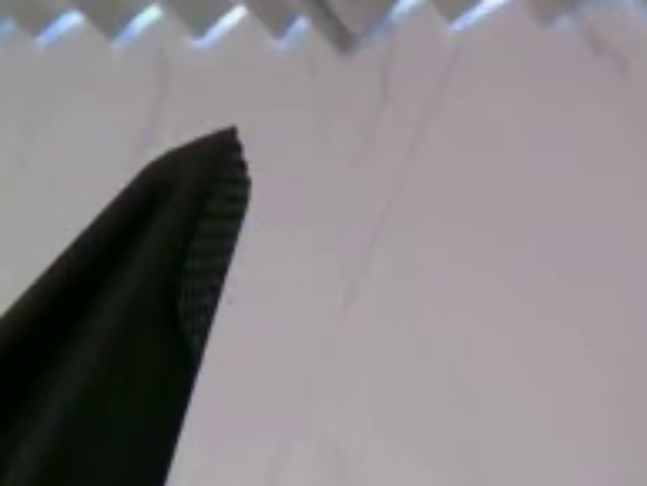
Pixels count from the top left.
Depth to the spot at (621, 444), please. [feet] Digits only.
3.7

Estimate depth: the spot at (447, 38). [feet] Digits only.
5.3

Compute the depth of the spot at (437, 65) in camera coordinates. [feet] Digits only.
5.2

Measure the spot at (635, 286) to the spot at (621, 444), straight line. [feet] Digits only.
0.6

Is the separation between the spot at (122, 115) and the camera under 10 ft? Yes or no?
Yes

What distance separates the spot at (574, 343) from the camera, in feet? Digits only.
4.0

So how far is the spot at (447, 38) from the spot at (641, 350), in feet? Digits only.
2.1

